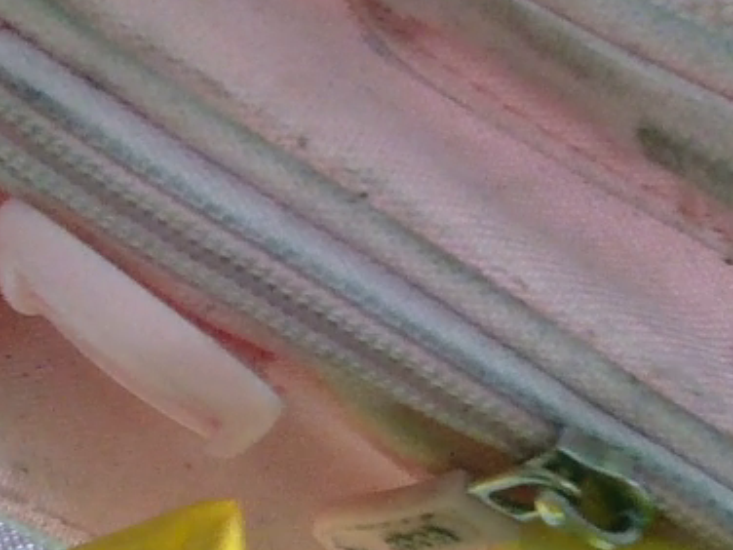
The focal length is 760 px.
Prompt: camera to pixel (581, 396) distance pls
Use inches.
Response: The depth is 2.7in.

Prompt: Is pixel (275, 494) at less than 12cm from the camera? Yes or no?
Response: Yes.

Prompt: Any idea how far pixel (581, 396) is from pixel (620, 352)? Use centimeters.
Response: 0.6cm

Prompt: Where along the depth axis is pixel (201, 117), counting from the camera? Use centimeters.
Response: Roughly 7.0cm.

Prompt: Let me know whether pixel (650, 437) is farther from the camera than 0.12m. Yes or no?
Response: No.

